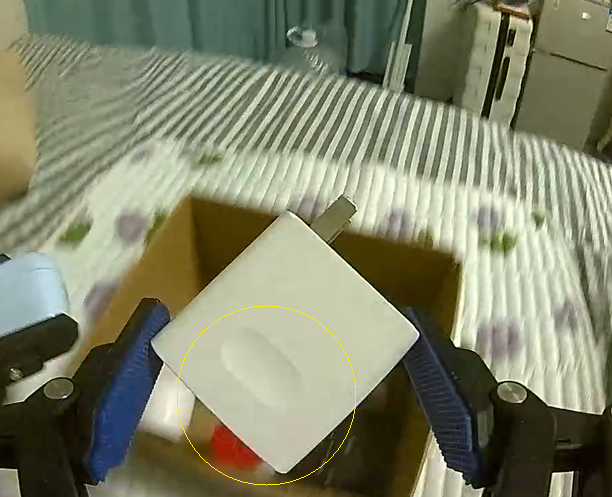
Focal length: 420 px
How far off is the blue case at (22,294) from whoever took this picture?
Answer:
0.152 metres.
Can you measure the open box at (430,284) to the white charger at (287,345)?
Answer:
That's roughly 0.247 metres.
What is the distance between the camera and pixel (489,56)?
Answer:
1.552 metres or so.
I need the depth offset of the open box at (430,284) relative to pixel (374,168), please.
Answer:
Estimated -0.168 metres.
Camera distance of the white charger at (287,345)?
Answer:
I'd say 0.096 metres.
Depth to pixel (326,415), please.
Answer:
I'd say 0.094 metres.
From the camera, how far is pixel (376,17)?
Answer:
Its depth is about 2.030 metres.
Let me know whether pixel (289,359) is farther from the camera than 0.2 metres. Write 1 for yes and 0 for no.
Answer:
0
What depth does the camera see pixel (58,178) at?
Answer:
Looks like 0.399 metres.
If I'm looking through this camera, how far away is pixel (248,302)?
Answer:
I'd estimate 0.098 metres.
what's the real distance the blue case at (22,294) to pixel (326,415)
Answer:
Close to 0.141 metres.
